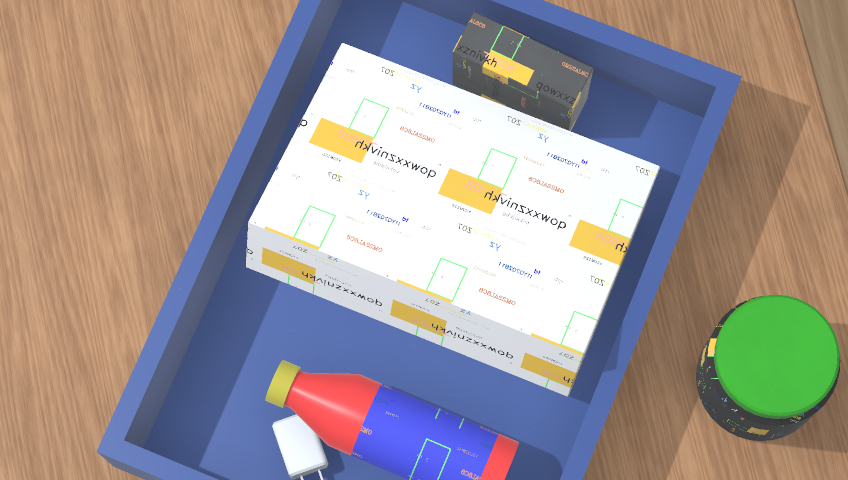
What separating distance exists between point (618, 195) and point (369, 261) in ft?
0.583

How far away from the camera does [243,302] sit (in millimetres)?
1483

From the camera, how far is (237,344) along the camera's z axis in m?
1.476

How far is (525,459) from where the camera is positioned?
1.454 metres

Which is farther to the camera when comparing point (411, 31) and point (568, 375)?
point (411, 31)

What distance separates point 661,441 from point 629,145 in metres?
0.212

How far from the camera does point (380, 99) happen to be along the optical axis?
1446 millimetres

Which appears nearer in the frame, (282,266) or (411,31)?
(282,266)

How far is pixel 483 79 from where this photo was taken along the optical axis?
57.99 inches

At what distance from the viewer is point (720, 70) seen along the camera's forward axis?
1443 mm

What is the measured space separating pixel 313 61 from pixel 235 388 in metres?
0.241

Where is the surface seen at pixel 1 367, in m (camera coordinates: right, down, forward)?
(-0.294, 0.089, 1.477)

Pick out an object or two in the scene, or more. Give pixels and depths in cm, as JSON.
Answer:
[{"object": "plug", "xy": [299, 447], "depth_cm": 143.7}, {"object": "bottle", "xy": [391, 427], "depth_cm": 140.2}]

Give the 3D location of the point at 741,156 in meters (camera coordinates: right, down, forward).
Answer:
(0.225, -0.059, 1.506)

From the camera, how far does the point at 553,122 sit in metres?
1.487

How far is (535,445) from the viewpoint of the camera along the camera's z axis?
145.6 centimetres

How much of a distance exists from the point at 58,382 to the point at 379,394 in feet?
0.763

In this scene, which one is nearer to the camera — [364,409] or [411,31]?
[364,409]
